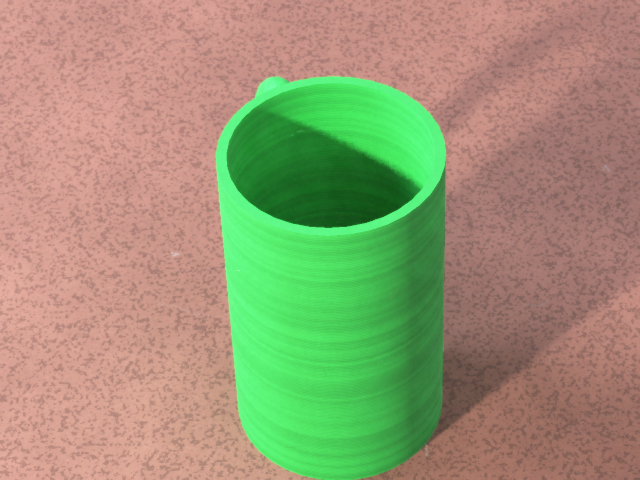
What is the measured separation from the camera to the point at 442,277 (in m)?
0.644

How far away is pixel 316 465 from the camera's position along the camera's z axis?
0.669 meters

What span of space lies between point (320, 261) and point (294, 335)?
0.034m

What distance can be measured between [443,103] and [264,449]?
17.3 centimetres

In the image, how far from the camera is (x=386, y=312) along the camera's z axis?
2.043ft

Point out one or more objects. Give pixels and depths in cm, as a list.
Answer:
- mug (339, 290): 61.1 cm

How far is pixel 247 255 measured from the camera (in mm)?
616

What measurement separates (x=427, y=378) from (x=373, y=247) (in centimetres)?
7.4

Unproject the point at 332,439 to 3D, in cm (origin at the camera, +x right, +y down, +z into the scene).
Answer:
(0.4, 6.0, 65.8)

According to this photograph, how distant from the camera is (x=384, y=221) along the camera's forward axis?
23.54 inches

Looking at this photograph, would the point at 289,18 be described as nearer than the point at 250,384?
No

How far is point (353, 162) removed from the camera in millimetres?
660

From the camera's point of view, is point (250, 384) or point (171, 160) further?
point (171, 160)

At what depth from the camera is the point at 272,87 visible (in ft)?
2.167

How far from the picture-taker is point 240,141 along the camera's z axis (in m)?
0.632

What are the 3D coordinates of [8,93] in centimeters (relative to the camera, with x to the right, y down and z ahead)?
(-11.5, -5.4, 80.2)

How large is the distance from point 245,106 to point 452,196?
0.145 meters

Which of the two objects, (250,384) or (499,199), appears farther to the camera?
(499,199)
